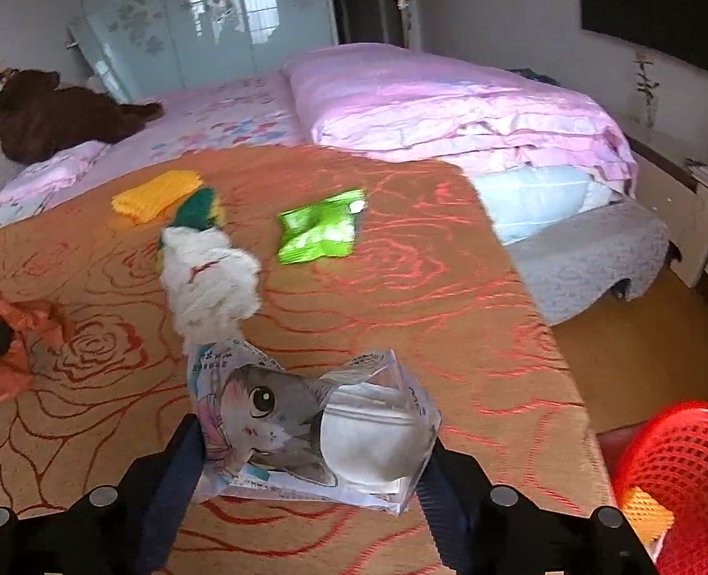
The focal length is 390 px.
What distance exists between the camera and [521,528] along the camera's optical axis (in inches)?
2.49

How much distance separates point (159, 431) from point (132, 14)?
3.942 meters

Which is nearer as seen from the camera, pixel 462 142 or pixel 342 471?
pixel 342 471

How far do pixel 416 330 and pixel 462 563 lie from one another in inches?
5.66

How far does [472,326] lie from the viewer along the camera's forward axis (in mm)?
203

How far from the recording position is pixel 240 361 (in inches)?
3.97

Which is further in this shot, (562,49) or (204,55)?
(204,55)

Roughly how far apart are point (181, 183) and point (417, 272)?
250 millimetres

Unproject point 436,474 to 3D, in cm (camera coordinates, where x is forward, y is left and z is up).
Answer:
(8.8, -2.2, -4.6)

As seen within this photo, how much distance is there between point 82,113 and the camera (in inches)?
46.98

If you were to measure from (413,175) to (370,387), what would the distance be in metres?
0.298

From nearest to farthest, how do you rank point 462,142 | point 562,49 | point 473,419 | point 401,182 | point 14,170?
point 473,419 < point 401,182 < point 462,142 < point 14,170 < point 562,49

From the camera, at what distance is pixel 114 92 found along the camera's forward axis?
112.08 inches

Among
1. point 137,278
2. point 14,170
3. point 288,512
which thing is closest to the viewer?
point 288,512

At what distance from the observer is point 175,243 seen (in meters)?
0.201

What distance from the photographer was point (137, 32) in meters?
2.596

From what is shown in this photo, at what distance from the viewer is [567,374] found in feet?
0.573

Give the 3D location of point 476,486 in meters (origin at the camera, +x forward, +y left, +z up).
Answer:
(0.079, -0.030, -0.045)

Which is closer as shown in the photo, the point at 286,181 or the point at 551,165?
the point at 286,181

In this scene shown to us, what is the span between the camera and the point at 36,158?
105.5cm

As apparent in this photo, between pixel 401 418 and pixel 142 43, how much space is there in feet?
13.004

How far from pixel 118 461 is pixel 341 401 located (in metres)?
0.129

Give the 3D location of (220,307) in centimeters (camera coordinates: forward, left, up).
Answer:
(18.3, 6.5, -0.9)
